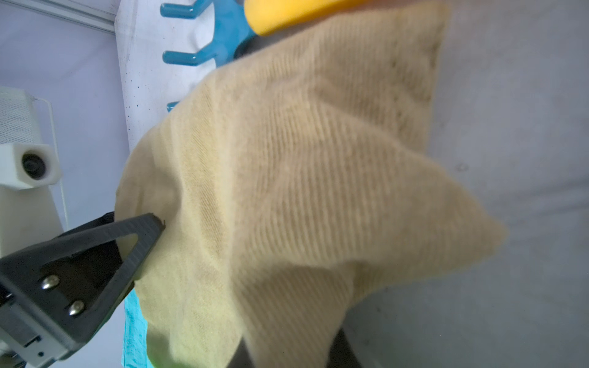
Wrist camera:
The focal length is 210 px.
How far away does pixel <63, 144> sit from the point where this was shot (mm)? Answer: 451mm, roughly.
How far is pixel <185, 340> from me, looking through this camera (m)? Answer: I'd estimate 0.148m.
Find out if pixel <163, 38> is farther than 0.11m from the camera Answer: Yes.
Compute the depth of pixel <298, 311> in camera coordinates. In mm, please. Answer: Looks like 60mm.
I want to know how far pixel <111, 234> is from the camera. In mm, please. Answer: Close to 148mm.
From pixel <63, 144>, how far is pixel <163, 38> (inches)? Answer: Around 16.4in, point to point.
